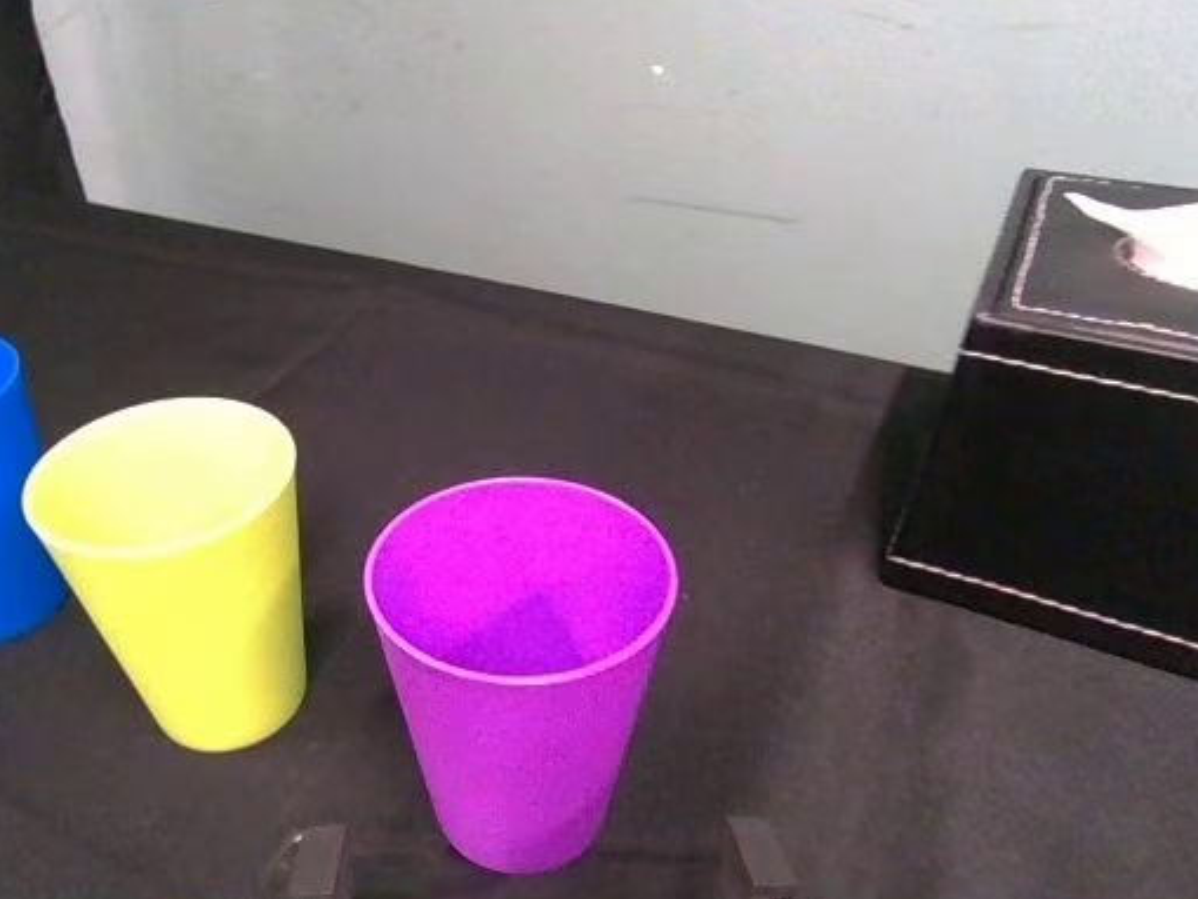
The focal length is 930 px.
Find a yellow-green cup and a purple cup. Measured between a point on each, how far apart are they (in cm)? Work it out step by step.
Yellow-green cup: pixel (163, 509), depth ≈ 25.7 cm
Purple cup: pixel (523, 591), depth ≈ 23.1 cm
Offset in the image plane ≈ 10.1 cm
Depth offset = 25.7 - 23.1 = 2.6 cm
Total distance = √(offset in the image plane² + depth offset²) = √(10.1² + 2.6²) = 10.4 cm
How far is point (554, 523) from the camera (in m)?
0.218
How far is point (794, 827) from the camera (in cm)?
23.6
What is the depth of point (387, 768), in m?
0.253
